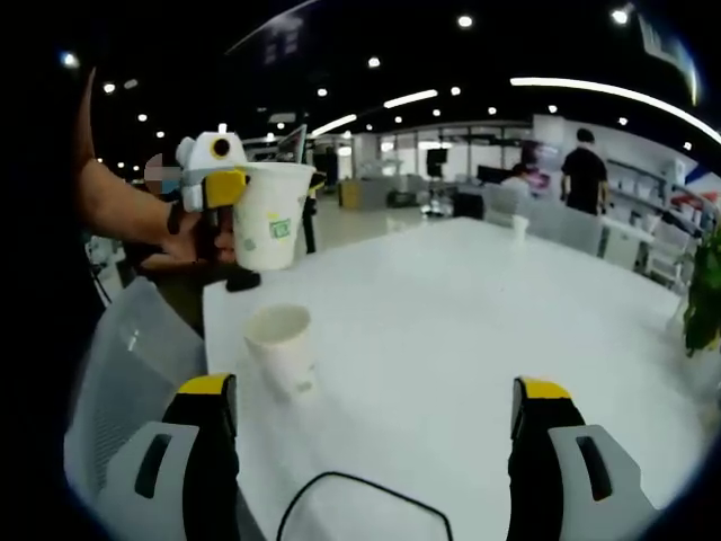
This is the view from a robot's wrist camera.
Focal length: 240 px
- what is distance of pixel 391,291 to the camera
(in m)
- Approx. 0.510 meters
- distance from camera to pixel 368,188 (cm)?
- Approx. 528.5 centimeters
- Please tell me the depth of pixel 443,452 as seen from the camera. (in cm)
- Approx. 18.9 centimeters
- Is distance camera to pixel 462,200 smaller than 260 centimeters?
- Nope
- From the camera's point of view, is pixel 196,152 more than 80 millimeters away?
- Yep
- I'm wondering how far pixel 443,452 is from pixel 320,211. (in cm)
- Approx. 604.5 centimeters
